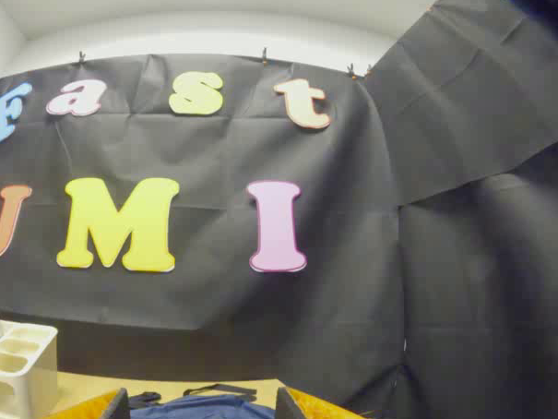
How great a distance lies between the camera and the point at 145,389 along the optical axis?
1.921ft

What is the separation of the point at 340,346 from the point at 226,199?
589mm

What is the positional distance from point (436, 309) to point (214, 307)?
2.031 feet

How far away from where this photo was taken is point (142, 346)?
66.6cm

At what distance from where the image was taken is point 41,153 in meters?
0.808

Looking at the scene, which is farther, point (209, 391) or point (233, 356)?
point (233, 356)

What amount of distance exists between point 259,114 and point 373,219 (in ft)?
1.778

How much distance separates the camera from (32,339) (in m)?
0.395

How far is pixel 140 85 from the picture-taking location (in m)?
1.002

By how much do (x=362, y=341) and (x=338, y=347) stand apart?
0.080 m

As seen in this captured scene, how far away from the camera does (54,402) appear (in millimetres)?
365

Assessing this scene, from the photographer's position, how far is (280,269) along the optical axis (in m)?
0.804

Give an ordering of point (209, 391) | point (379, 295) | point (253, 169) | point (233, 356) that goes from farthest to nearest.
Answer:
point (253, 169)
point (379, 295)
point (233, 356)
point (209, 391)

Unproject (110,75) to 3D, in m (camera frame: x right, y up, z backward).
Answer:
(-0.608, 0.677, -1.000)

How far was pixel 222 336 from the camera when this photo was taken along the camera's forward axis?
0.736 m

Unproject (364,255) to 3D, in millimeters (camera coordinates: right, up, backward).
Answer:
(261, -139, -882)

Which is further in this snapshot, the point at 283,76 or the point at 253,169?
the point at 283,76

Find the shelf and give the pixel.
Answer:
[16,370]
